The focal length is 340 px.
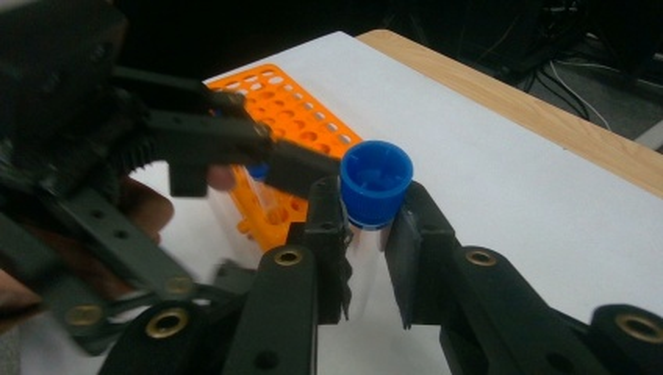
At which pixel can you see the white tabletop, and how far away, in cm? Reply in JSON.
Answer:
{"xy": [507, 188], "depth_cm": 32.5}

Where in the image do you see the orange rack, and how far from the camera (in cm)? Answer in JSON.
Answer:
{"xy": [302, 117], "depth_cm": 34.2}

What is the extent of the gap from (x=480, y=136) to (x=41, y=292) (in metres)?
0.388

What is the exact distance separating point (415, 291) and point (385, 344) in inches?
7.09

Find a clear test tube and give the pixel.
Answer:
(360, 266)

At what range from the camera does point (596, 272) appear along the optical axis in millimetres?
262

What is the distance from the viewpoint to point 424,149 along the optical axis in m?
0.369

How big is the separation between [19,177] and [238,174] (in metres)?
0.187

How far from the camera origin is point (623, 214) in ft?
0.974

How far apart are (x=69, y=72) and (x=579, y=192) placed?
1.255 feet

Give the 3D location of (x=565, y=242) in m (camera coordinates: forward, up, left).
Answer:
(0.281, -0.047, -0.195)

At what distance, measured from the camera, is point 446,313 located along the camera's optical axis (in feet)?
0.245

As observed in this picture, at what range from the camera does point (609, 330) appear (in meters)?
0.055

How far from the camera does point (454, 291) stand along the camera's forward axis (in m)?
0.068

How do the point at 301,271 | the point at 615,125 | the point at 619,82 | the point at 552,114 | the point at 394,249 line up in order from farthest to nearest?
the point at 619,82 → the point at 615,125 → the point at 552,114 → the point at 394,249 → the point at 301,271

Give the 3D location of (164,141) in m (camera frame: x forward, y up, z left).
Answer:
(0.136, 0.018, 0.067)

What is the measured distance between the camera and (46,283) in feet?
0.291

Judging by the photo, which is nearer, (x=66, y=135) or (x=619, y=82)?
(x=66, y=135)

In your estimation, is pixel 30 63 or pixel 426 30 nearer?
pixel 30 63

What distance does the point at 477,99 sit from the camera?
0.461 meters
